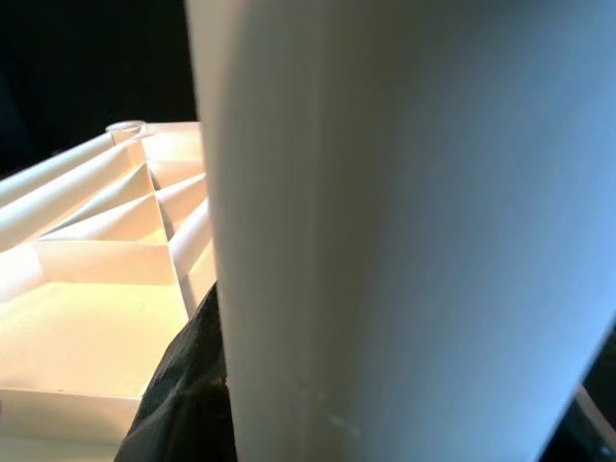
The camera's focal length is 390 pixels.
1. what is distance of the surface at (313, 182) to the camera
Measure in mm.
53 millimeters
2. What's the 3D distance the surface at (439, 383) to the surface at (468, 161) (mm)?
36 millimeters
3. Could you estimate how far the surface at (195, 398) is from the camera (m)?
0.061 meters
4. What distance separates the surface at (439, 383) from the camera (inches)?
2.4 inches
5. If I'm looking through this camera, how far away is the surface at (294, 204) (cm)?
5.5 centimeters
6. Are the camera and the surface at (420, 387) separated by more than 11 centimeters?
nope
